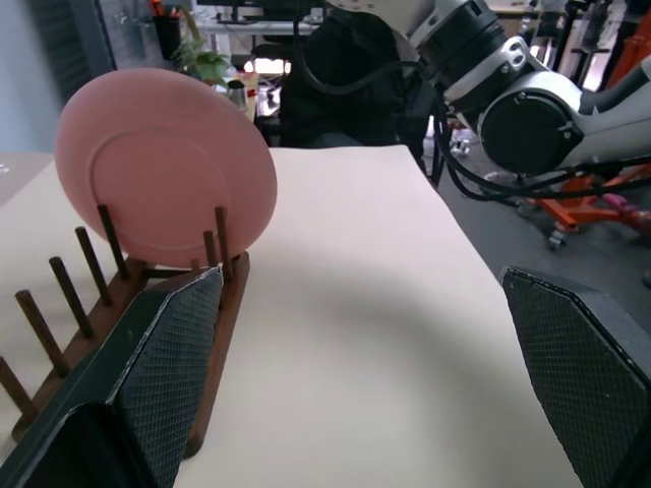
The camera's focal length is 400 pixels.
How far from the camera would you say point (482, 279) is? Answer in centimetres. Close to 41.9 centimetres.
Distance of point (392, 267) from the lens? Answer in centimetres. Point (392, 267) sits about 43.0 centimetres away.
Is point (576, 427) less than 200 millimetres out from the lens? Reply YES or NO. YES
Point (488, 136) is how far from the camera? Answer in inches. I'd estimate 11.9 inches.
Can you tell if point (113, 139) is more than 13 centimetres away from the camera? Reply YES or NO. YES
